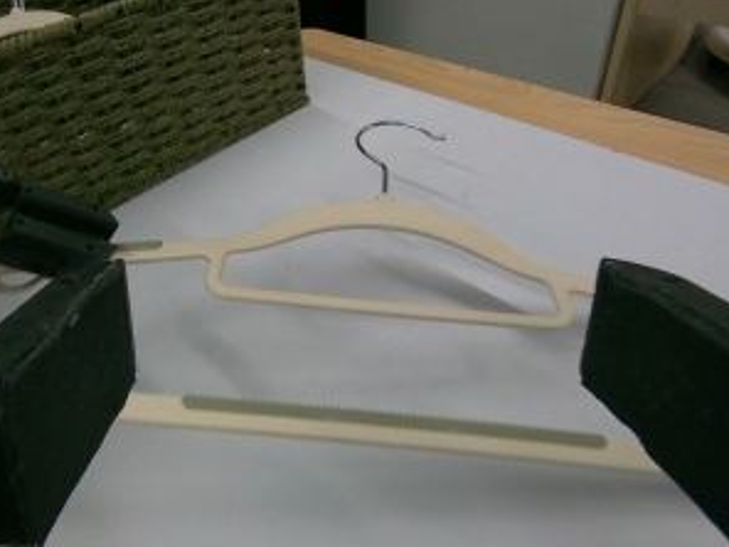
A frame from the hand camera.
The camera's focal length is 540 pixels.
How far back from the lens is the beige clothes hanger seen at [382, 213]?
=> 25.3 cm
